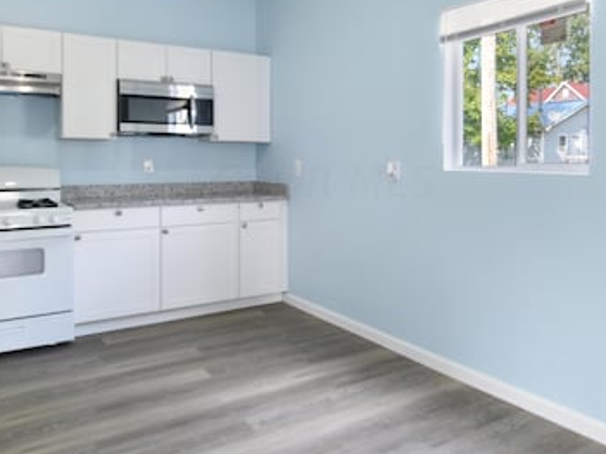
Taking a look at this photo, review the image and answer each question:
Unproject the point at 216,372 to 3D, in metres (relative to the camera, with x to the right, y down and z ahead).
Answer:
(-0.49, 0.83, 3.35)

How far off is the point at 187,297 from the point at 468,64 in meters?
2.62

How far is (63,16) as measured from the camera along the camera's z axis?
13.7ft

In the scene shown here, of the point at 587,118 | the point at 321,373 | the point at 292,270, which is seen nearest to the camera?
the point at 587,118

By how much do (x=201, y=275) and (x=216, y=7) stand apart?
7.76 ft

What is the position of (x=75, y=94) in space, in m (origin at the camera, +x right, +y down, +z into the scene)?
(-1.63, -0.96, 4.00)

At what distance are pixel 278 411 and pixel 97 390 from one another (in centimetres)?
102

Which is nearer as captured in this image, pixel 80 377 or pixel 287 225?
pixel 80 377

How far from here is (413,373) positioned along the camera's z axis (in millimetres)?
3282

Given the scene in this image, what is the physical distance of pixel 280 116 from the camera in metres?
4.75

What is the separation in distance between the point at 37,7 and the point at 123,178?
1413 mm

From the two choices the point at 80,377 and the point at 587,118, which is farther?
the point at 80,377

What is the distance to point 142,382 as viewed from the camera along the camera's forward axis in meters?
3.22

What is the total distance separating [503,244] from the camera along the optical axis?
2.86m

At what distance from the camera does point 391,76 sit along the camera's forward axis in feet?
11.5

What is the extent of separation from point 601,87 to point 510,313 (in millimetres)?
1191

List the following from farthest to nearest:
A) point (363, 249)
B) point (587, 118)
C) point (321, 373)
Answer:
point (363, 249), point (321, 373), point (587, 118)

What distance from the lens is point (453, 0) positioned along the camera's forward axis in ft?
9.89

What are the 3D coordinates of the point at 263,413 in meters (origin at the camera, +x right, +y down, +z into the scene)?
(-0.19, 0.90, 2.82)

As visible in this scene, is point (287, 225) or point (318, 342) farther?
point (287, 225)

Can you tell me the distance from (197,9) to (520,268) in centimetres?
352

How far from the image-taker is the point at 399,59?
3428mm

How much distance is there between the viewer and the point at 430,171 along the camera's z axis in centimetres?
327
